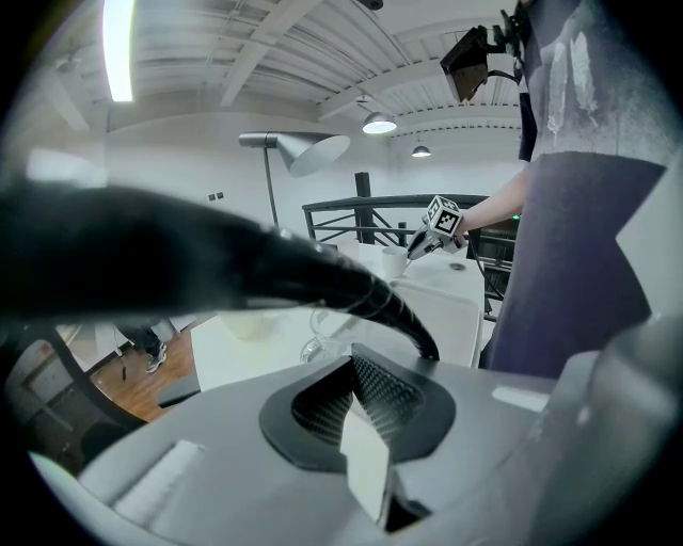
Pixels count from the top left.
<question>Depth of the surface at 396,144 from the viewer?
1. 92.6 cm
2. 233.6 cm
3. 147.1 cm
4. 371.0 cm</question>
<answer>4</answer>
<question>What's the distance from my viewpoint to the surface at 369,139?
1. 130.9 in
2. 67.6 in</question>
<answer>1</answer>
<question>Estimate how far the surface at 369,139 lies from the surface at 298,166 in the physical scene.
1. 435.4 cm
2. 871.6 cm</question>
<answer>1</answer>
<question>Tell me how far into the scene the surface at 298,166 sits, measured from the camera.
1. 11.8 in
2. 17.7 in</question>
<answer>1</answer>
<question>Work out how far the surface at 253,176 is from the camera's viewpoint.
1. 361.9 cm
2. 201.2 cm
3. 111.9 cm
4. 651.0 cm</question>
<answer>2</answer>
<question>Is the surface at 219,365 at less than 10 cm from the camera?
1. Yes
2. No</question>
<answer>2</answer>
